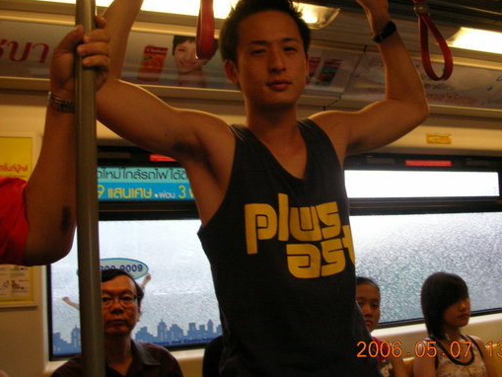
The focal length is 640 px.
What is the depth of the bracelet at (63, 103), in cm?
123.0
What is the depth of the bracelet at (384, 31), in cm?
162.0
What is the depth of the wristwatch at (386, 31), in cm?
162.0
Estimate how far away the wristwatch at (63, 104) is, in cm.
123.0
